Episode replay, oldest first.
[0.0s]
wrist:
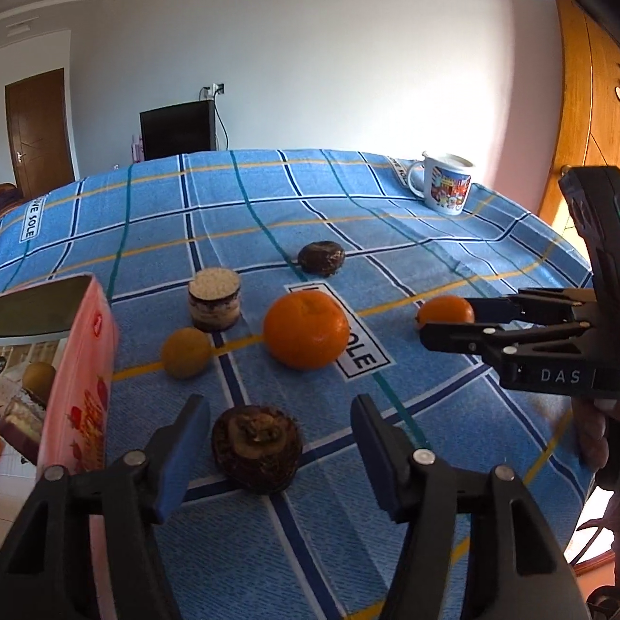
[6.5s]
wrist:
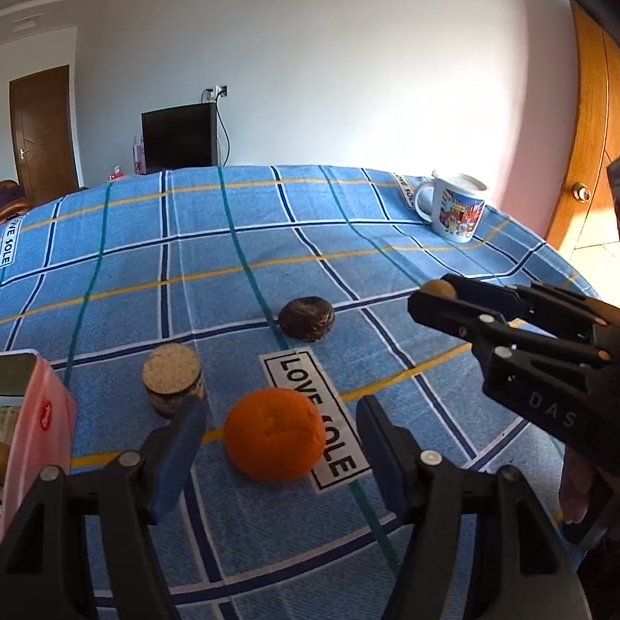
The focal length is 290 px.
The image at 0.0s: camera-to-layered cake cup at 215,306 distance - 171mm
